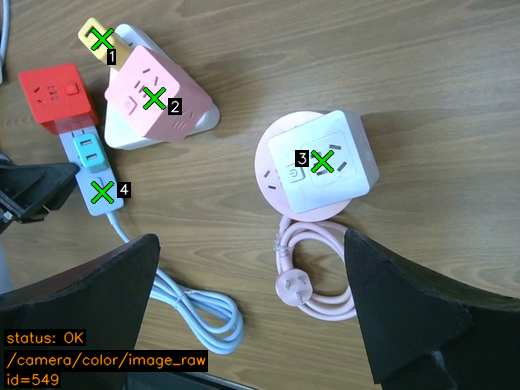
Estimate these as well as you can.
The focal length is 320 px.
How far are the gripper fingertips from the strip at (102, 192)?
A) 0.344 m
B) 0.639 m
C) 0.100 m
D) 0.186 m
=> A
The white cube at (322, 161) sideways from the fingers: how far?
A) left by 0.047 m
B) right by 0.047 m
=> B
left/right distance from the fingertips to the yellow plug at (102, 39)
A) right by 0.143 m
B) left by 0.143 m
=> B
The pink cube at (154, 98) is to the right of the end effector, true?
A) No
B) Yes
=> A
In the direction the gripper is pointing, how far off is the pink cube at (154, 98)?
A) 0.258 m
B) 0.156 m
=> B
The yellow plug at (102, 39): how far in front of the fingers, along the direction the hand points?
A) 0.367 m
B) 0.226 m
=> B
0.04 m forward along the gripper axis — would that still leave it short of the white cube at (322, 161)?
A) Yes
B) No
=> A
